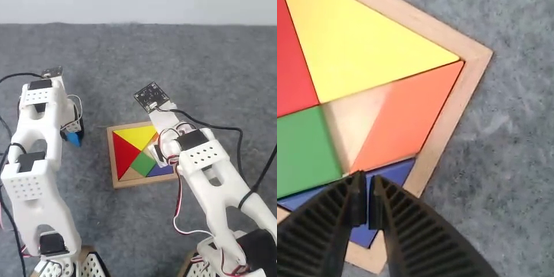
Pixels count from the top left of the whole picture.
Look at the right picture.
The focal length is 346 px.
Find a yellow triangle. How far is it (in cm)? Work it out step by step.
Location: (351, 37)
Endpoints: (317, 95), (366, 6)
Apparent size = √((366 − 317)² + (95 − 6)²) = 102 px
Physical size ≈ 4.9 cm
Distance = focal length × physical size ÷ apparent size = 346 × 4.9 ÷ 102 = 16.6 cm
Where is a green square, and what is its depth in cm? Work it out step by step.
Location: (292, 152)
Endpoints: (281, 117), (306, 189)
Apparent size = √((306 − 281)² + (189 − 117)²) = 76 px
Physical size ≈ 3.7 cm
Distance = focal length × physical size ÷ apparent size = 346 × 3.7 ÷ 76 = 16.8 cm
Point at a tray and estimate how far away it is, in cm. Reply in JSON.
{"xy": [475, 73], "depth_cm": 17.2}
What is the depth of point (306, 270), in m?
0.083
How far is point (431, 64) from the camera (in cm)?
17.0
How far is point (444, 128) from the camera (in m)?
0.173
